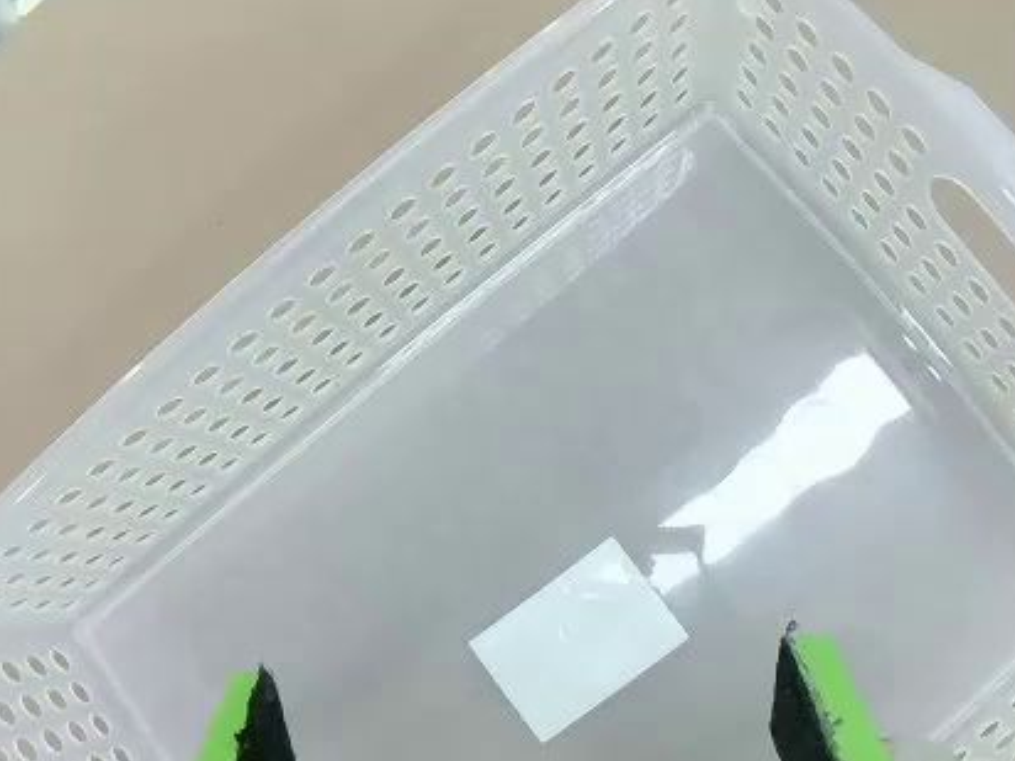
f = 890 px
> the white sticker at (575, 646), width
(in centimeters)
~3.6 cm.
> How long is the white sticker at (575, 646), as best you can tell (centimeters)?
~5.1 cm.
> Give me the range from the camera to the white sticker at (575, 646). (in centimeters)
~24.1 cm.
